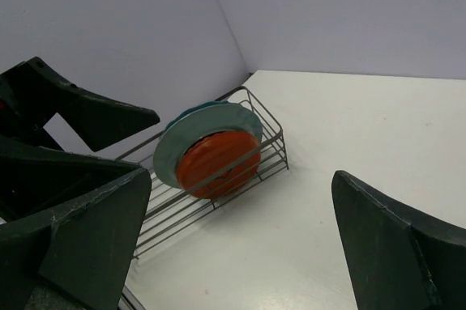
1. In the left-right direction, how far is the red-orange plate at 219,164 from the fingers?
Left: 5.4 centimetres.
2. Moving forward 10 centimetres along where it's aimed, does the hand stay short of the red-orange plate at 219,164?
Yes.
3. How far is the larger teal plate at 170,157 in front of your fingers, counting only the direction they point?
About 24.9 centimetres.
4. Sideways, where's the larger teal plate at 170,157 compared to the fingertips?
Left: 13.8 centimetres.
